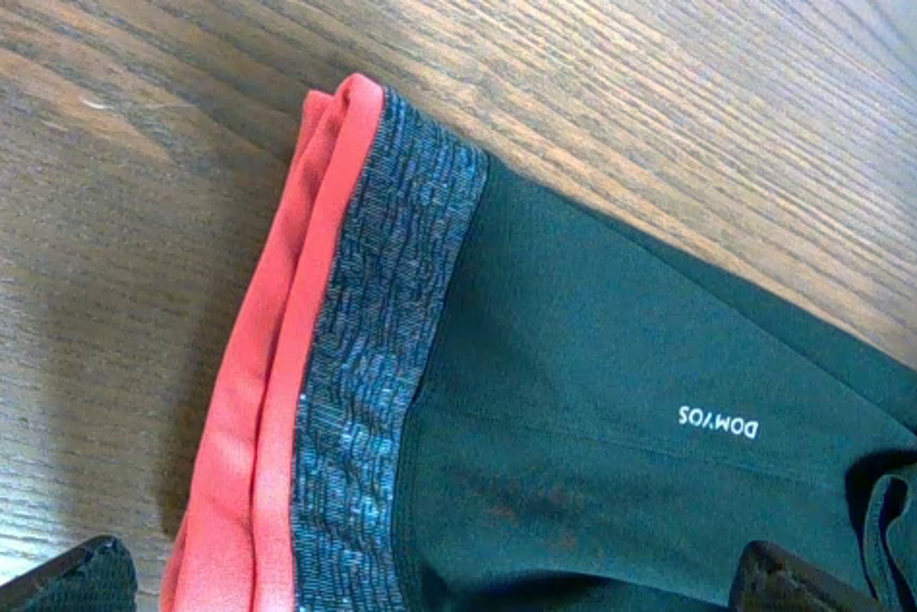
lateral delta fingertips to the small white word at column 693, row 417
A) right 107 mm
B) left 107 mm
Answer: A
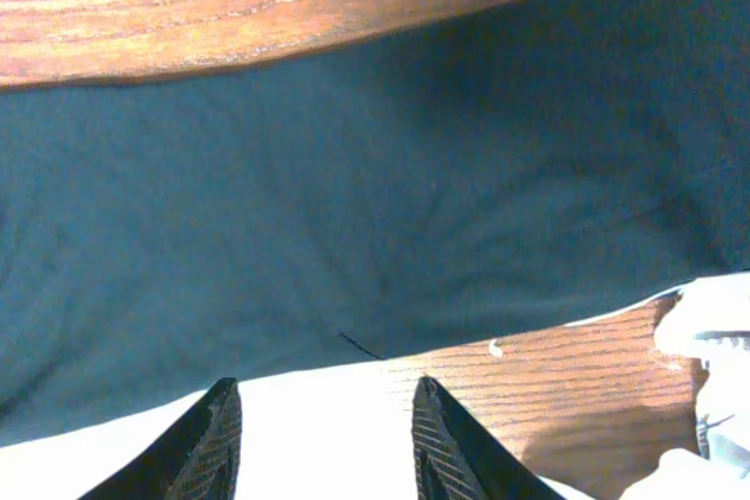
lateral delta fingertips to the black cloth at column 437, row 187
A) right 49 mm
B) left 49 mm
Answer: A
